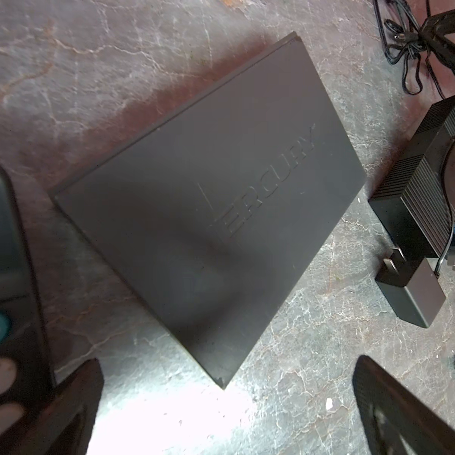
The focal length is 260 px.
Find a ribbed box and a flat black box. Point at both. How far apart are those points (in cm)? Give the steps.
Ribbed box: pixel (426, 184), depth ≈ 21.8 cm
Flat black box: pixel (212, 220), depth ≈ 11.6 cm
Offset in the image plane ≈ 17.9 cm
Depth offset = 21.8 - 11.6 = 10.2 cm
Distance = √(offset in the image plane² + depth offset²) = √(17.9² + 10.2²) = 20.6 cm
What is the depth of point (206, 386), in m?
0.135
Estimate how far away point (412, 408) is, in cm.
6.8
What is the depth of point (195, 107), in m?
0.115
